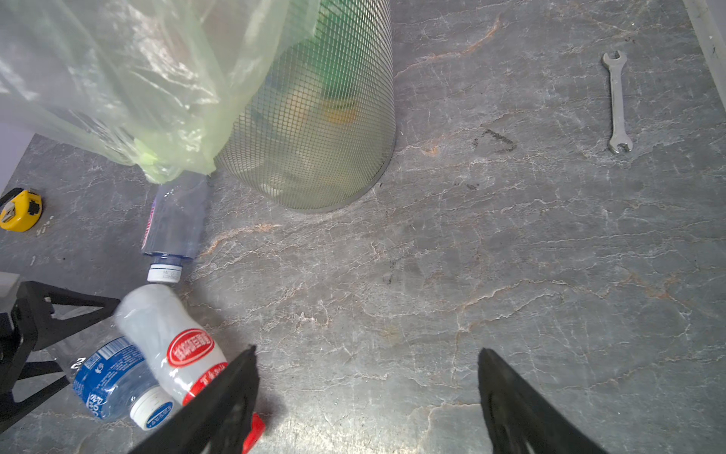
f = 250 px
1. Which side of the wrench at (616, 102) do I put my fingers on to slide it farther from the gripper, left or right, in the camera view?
left
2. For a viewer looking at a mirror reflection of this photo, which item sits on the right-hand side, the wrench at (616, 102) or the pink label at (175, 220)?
the pink label
